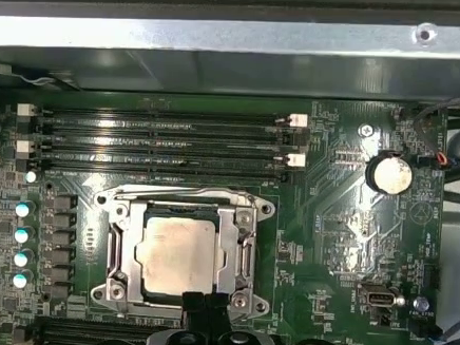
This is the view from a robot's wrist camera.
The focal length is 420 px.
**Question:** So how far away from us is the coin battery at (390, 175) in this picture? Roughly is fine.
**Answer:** 22 centimeters

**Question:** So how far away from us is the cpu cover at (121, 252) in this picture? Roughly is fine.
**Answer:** 24 centimeters

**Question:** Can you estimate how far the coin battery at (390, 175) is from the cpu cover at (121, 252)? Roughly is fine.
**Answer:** 15 centimeters

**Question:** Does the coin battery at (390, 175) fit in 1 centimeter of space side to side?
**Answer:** no

